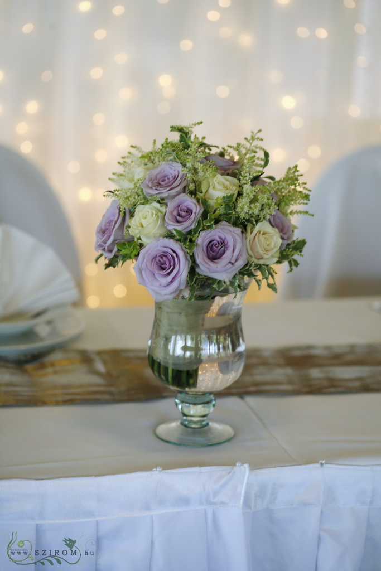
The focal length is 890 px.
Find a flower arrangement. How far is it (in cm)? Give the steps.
Location: (201, 216)
Edge pixels: (100, 221), (306, 211)
Apparent size = √((306 − 100)² + (221 − 211)²) = 206 px
Physical size ≈ 17.5 cm
Distance = focal length × physical size / apparent size = 890 × 17.5 / 206 = 75.6 cm
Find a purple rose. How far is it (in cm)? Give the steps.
Location: (163, 268)
Edge pixels: (162, 301), (163, 238)
Apparent size = √((163 − 162)² + (301 − 238)²) = 63 px
Physical size ≈ 5.2 cm
Distance = focal length × physical size / apparent size = 890 × 5.2 / 63 = 73.5 cm
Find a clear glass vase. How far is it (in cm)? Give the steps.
Location: (197, 361)
Edge pixels: (189, 445), (205, 292)
Apparent size = √((205 − 189)² + (445 − 292)²) = 154 px
Physical size ≈ 14.0 cm
Distance = focal length × physical size / apparent size = 890 × 14.0 / 154 = 80.9 cm
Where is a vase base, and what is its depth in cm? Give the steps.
Location: (194, 434)
Edge pixels: (155, 433), (234, 434)
Apparent size = √((234 − 155)² + (434 − 433)²) = 79 px
Physical size ≈ 7.3 cm
Distance = focal length × physical size / apparent size = 890 × 7.3 / 79 = 82.2 cm
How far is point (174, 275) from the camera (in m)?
0.732
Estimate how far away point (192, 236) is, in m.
0.742
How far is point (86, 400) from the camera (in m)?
0.899
